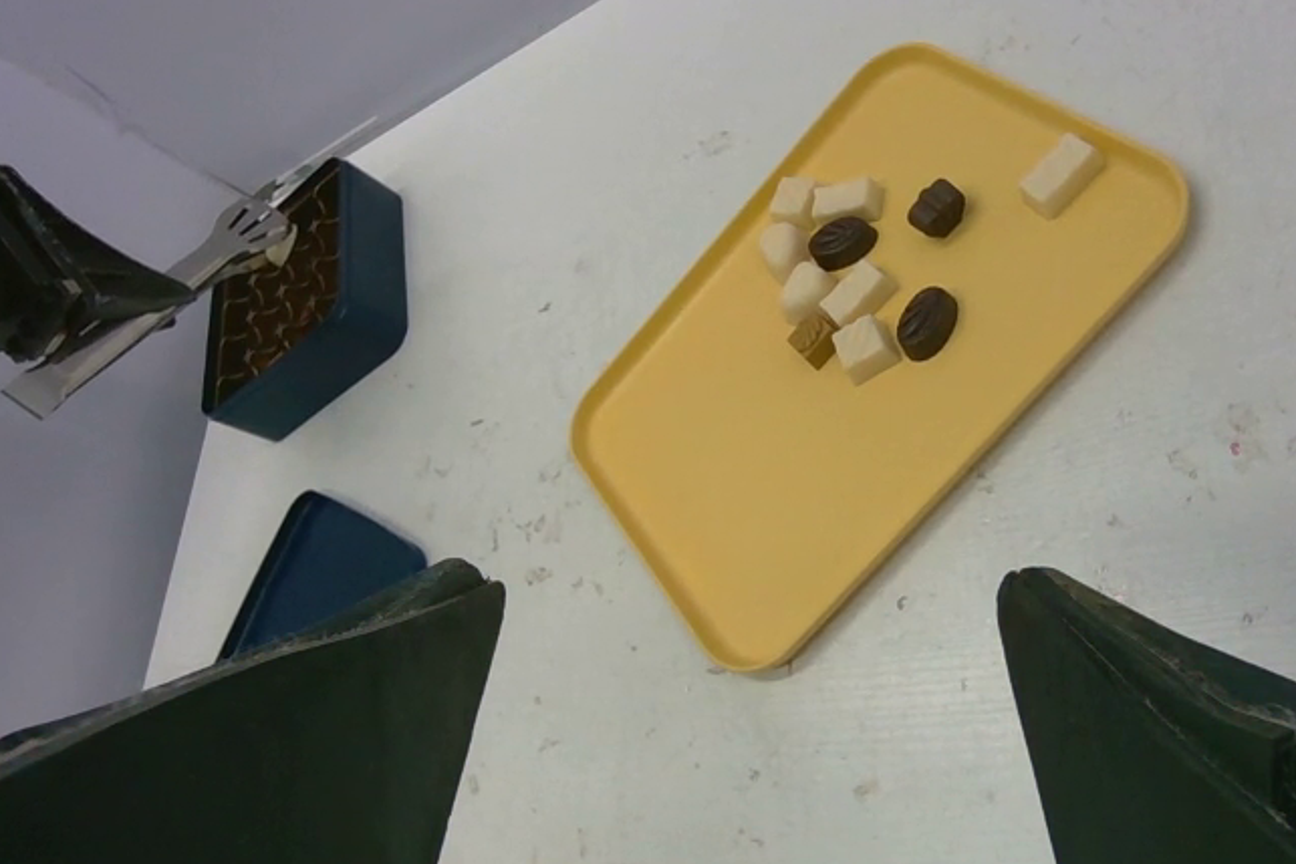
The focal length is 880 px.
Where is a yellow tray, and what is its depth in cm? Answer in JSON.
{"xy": [770, 472], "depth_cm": 45.0}
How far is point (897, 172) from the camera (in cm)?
46.7
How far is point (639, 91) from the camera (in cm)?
62.6
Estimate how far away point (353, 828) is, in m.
0.099
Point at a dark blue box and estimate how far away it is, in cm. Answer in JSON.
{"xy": [307, 319], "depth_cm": 69.3}
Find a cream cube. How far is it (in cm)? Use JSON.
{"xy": [865, 289], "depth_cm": 43.8}
